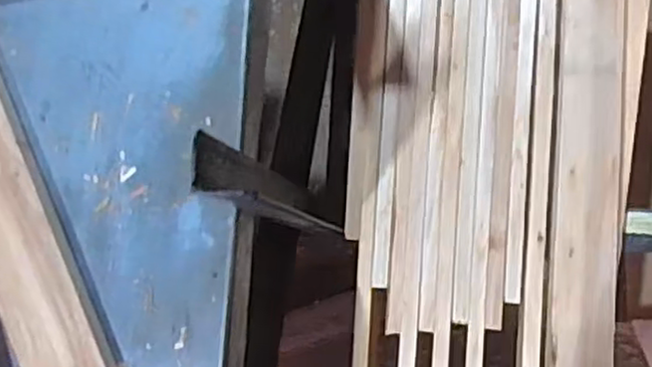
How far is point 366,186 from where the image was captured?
2.151ft

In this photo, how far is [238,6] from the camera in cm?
50.4

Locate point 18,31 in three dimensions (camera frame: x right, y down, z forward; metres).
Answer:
(-0.223, -0.110, 0.536)

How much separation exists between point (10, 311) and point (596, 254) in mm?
481

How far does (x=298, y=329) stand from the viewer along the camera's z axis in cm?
115.0

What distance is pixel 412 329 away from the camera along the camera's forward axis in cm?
63.4

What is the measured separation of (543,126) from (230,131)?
0.289 meters

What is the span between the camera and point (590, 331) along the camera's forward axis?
625 mm

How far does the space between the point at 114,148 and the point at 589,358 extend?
43.8 cm

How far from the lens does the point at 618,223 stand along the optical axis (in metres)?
0.639

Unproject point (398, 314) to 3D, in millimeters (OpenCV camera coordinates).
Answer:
(67, 119, 637)

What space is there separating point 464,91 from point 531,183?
0.334ft

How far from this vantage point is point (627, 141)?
64.1 cm

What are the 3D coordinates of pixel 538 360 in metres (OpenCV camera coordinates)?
(0.185, 0.154, 0.607)

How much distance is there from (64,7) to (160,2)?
7.6cm

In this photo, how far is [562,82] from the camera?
648mm

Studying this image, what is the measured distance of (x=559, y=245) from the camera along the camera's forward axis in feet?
2.094

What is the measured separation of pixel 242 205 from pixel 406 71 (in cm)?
23.6
